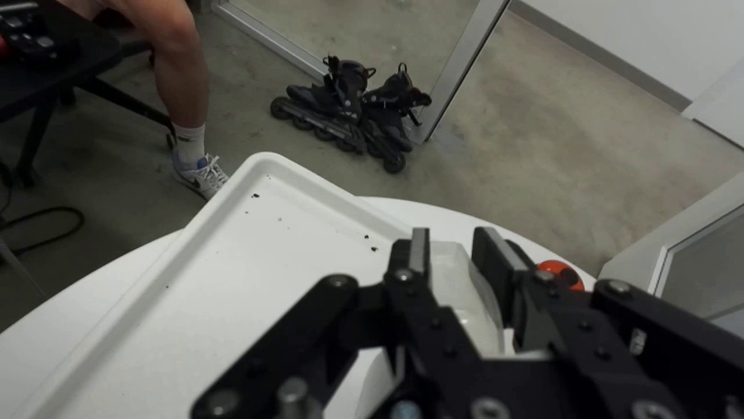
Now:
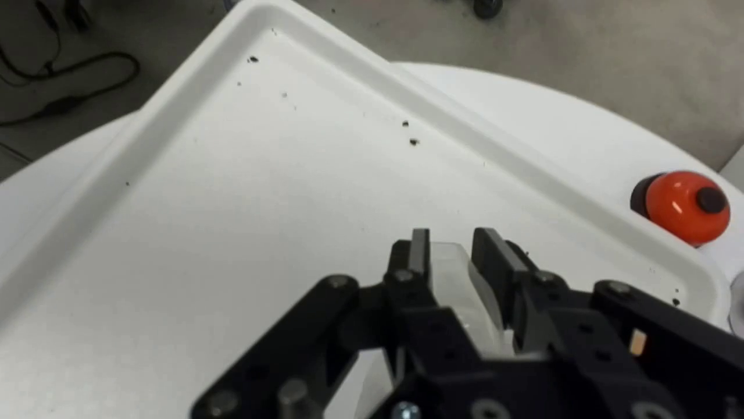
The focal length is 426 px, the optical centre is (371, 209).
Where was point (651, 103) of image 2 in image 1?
[530, 234]
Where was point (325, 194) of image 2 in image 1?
hidden
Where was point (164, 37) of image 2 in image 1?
[110, 192]
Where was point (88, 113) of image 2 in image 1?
[19, 265]
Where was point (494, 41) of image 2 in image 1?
[403, 190]
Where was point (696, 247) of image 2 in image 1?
hidden
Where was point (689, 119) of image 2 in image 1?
[560, 245]
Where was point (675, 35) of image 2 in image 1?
[535, 184]
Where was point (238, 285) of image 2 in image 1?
hidden
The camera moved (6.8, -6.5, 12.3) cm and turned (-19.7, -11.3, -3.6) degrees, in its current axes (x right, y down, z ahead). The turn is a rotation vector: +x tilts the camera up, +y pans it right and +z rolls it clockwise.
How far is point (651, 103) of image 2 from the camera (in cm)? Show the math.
In image 1: (530, 234)
Lens distortion: small
Without the rotation = (530, 234) rotated by (19.7, 11.3, 3.6) degrees = (647, 93)
Shift in y = 93 - 103 = -10 px
Pixels from centre = 93 - 209 = -116 px
Depth = (focal length × move down - pixels from centre × move ahead) / shift = (426 × (-6.5) - (-116) × 12.3) / (-10) = (-2769 - (-1426.8)) / (-10) = -1342.2 / (-10) = 134.2 cm
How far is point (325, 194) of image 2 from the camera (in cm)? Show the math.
In image 1: hidden, so can't triangulate
Estimated depth ≈ 33.2 cm
